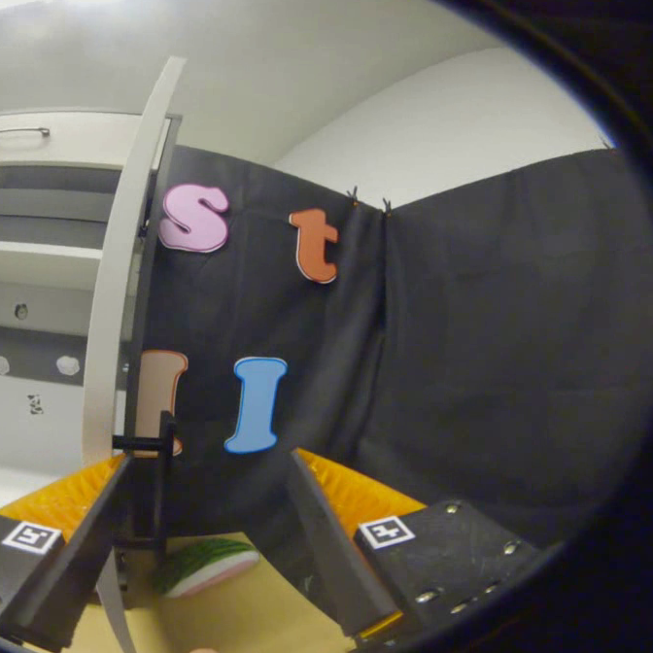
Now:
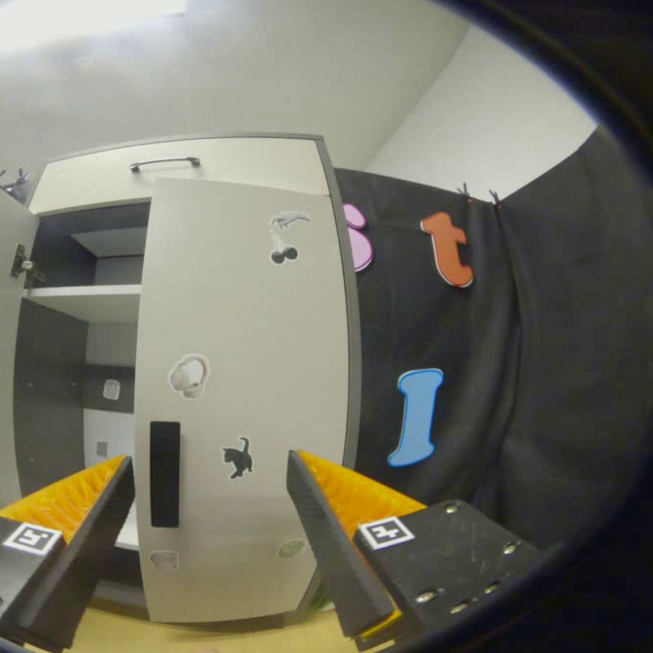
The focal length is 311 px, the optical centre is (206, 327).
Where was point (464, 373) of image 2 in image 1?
[313, 368]
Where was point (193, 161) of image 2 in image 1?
[44, 132]
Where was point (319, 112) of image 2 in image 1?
[240, 103]
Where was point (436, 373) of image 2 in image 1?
[279, 363]
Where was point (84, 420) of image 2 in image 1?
out of view
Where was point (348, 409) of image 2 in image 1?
[124, 377]
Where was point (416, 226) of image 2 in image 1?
[284, 218]
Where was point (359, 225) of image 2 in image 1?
[220, 209]
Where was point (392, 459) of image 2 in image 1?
[229, 444]
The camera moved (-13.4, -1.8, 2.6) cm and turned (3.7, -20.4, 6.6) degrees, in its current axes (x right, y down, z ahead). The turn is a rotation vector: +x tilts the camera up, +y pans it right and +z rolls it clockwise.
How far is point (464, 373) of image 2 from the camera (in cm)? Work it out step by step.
In image 1: (313, 368)
Lens distortion: too large to triangulate
Estimated depth ≈ 64.9 cm
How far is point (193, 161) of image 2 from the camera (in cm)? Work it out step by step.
In image 1: (44, 132)
Lens distortion: too large to triangulate
Estimated depth ≈ 42.3 cm
